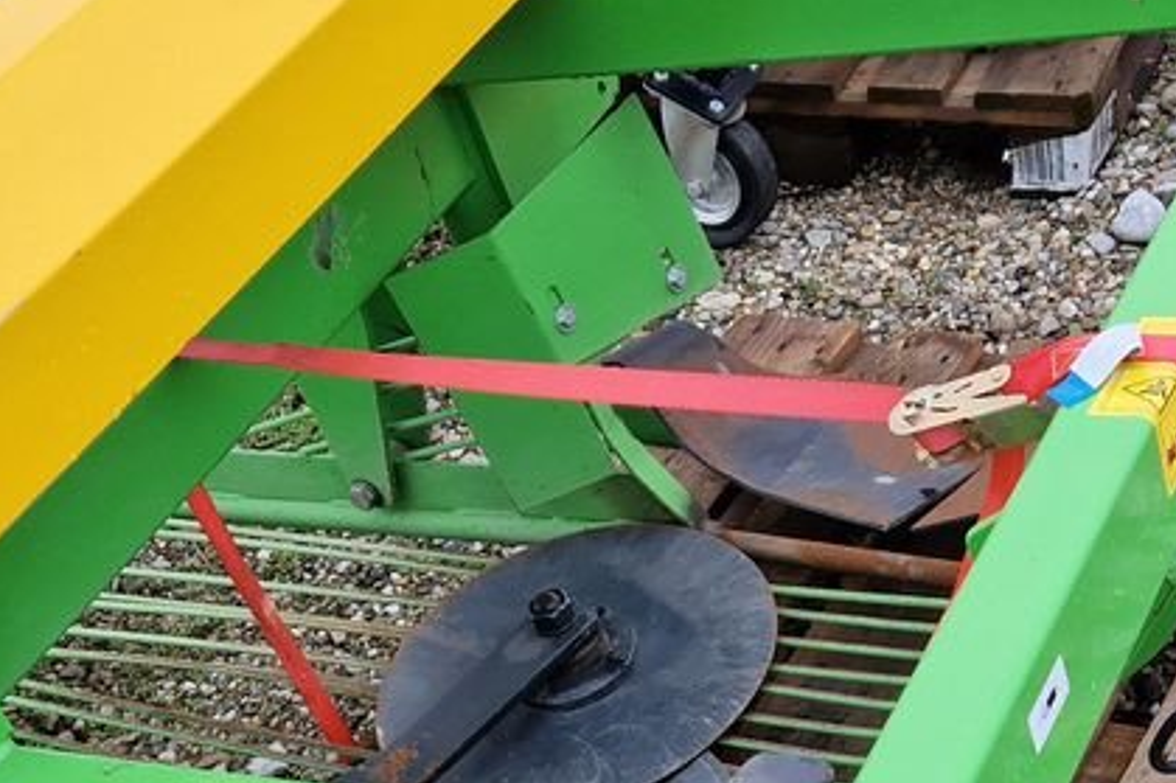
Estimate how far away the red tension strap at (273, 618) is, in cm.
289.6
